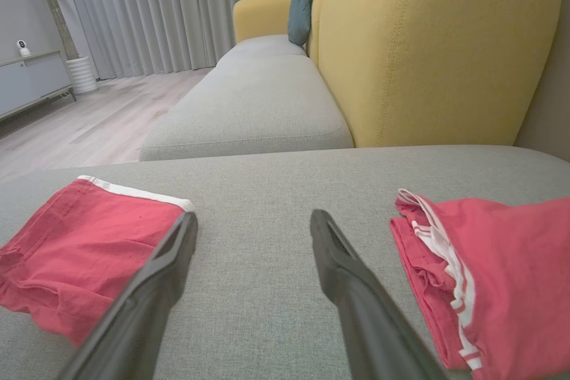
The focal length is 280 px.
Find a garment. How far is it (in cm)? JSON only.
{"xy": [83, 245], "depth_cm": 25.2}
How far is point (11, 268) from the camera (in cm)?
23.5
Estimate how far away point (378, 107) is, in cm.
58.2
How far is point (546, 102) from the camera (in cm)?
50.1
